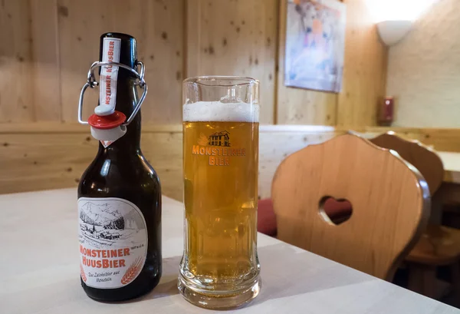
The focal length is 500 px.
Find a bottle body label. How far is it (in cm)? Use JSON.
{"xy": [110, 242], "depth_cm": 38.6}
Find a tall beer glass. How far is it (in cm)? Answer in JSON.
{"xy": [219, 192], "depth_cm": 41.1}
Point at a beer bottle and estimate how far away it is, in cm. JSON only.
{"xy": [117, 187], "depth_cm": 39.0}
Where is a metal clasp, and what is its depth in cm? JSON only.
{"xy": [96, 84], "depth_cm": 40.5}
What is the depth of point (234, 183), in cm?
41.2
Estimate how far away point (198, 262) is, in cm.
42.4
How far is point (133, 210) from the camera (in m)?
0.39
